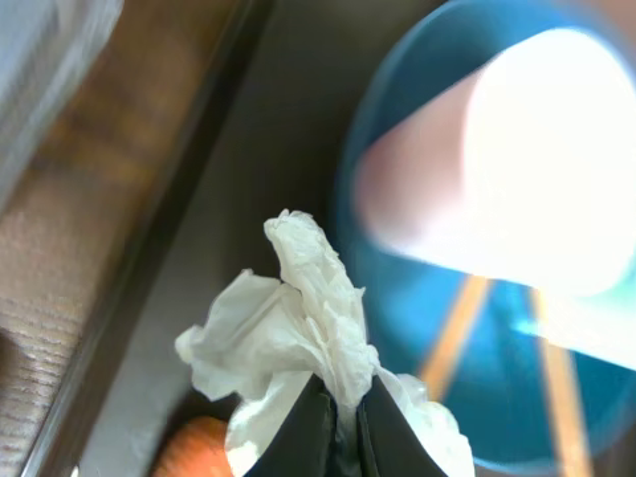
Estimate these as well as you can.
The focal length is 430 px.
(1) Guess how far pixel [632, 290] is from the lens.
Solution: 6.0 inches
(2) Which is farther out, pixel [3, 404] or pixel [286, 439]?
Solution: Pixel [3, 404]
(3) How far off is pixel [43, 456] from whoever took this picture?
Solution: 5.8 inches
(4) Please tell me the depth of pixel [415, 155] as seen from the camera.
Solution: 5.5 inches
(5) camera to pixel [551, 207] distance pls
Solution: 4.9 inches
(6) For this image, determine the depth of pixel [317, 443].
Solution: 2.5 inches
